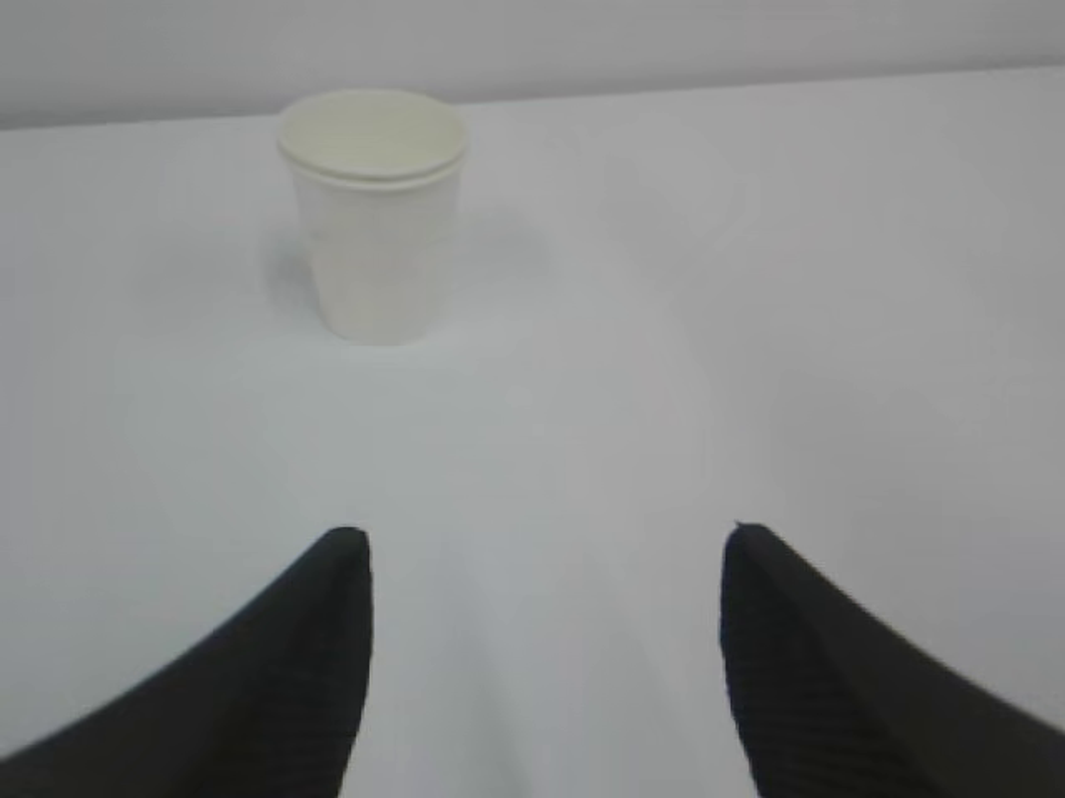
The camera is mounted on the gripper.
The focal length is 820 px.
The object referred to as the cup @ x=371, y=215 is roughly 10.1 centimetres long.
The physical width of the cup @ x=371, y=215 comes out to 5.8 centimetres.
